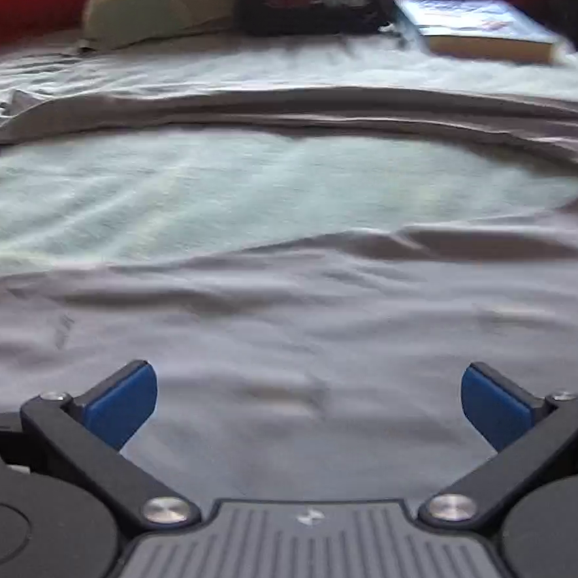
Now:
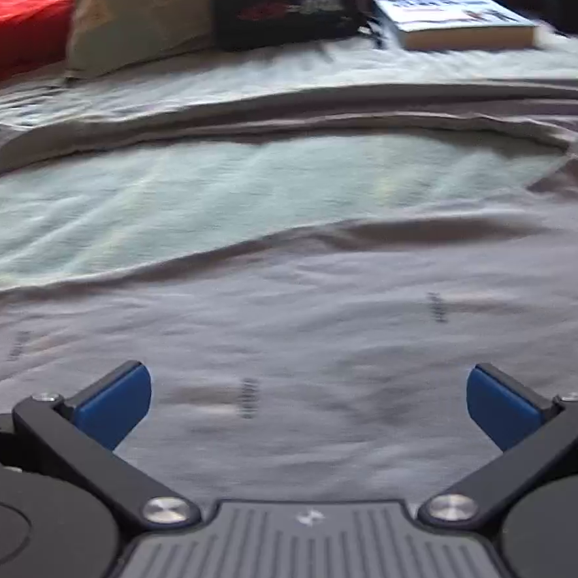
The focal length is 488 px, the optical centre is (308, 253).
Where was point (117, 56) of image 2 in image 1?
[135, 30]
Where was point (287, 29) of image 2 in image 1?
[311, 19]
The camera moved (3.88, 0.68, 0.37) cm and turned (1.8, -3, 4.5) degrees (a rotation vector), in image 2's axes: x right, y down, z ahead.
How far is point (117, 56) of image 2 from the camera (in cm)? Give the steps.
Match in image 1: (135, 30)
Lens distortion: too large to triangulate
Depth by eye ≈ 60.7 cm
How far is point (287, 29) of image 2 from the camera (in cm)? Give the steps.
Match in image 1: (311, 19)
Lens distortion: too large to triangulate
Depth by eye ≈ 59.9 cm
